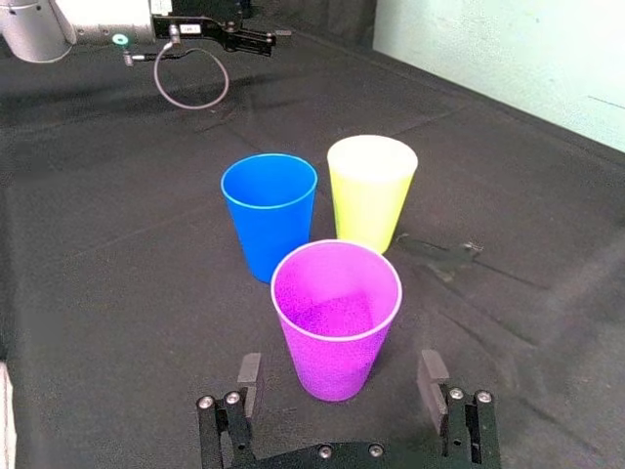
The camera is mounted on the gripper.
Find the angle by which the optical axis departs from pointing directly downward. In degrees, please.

About 48°

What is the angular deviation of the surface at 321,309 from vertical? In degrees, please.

About 11°

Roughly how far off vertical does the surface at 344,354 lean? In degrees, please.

About 8°

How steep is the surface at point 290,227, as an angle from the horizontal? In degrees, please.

About 82°

